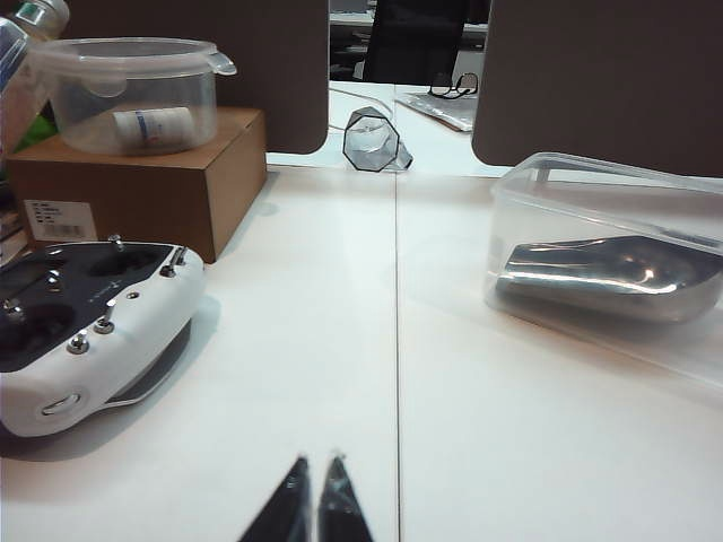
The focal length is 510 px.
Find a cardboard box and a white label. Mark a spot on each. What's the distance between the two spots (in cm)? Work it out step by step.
Cardboard box: pixel (147, 180), depth ≈ 44.7 cm
White label: pixel (54, 218), depth ≈ 46.9 cm
Offset in the image plane ≈ 9.9 cm
Depth offset = 46.9 - 44.7 = 2.2 cm
Distance = sqrt(offset in the image plane^2 + depth offset^2) = sqrt(9.9^2 + 2.2^2) = 10.1 cm
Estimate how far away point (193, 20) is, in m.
0.62
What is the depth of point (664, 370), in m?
0.38
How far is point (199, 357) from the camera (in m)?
0.36
